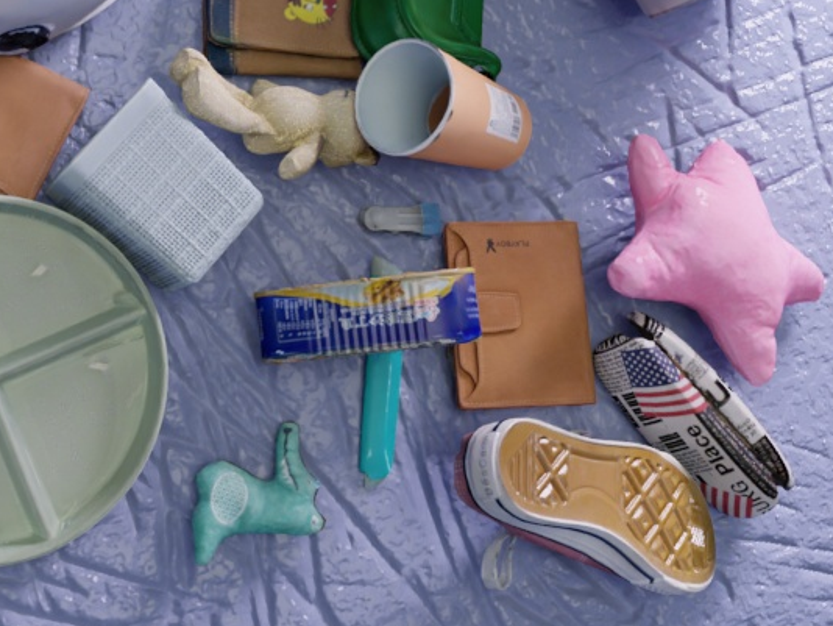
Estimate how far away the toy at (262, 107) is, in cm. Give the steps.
Edge pixels: (182, 100), (375, 152)
Physical size ≈ 13.4 cm
Size in the image = sqrt((375 - 182)^2 + (152 - 100)^2) = 200 px
Focal length ≈ 1430 px
Depth = focal length * physical size / size in the image = 1430 * 13.4 / 200 = 95.8 cm
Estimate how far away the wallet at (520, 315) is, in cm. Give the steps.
Edge pixels: (519, 222), (519, 407)
Physical size ≈ 13.1 cm
Size in the image = 407 - 222 = 185 px
Depth = focal length * physical size / size in the image = 1430 * 13.1 / 185 = 101.3 cm
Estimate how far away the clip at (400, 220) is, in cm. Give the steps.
Edge pixels: (359, 220), (442, 220)
Physical size ≈ 5.9 cm
Size in the image = 442 - 359 = 83 px
Depth = focal length * physical size / size in the image = 1430 * 5.9 / 83 = 101.7 cm
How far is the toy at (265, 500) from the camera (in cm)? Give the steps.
Edge pixels: (192, 517), (317, 482)
Physical size ≈ 8.5 cm
Size in the image = sqrt((317 - 192)^2 + (517 - 482)^2) = 130 px
Depth = focal length * physical size / size in the image = 1430 * 8.5 / 130 = 93.5 cm
